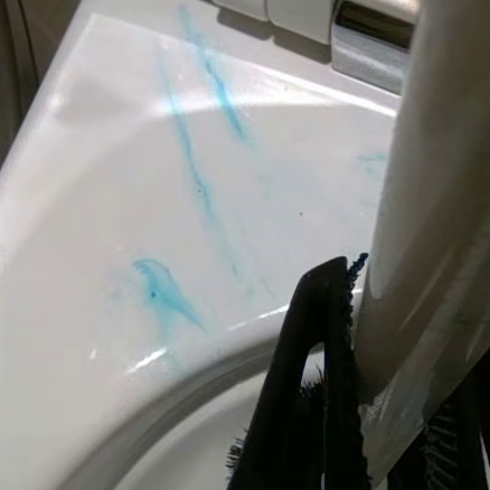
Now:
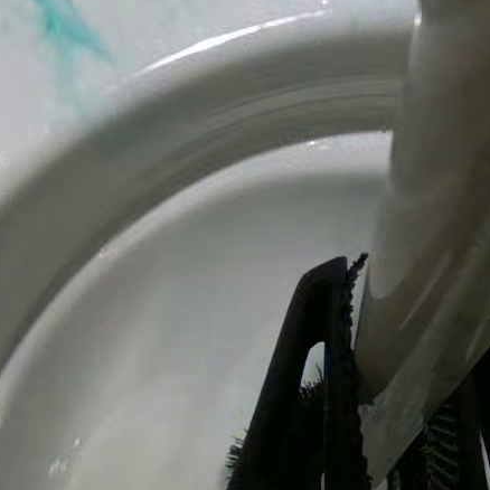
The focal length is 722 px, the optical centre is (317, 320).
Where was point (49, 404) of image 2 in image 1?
out of view
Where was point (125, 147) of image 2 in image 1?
[205, 378]
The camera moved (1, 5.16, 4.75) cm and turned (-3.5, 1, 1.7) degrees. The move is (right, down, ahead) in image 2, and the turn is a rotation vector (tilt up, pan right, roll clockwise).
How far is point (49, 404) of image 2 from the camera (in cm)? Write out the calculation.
Match in image 1: out of view, so can't triangulate
Depth ≈ 24.6 cm
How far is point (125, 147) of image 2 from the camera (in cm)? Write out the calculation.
Match in image 1: (205, 378)
Lens distortion: small
Corrected for the turn = (205, 378) rotated by (3.5, -1, -1.7) degrees = (194, 337)
Parallax in y = 337 - 147 = 190 px
Pixels from centre = 337 - 320 = 17 px
Depth = (focal length * move down - pixels from centre * move ahead) / parallax = (722 * 5.16 - 17 * 4.75) / 190 = (3725.52 - 80.75) / 190 = 3644.77 / 190 = 19.2 cm
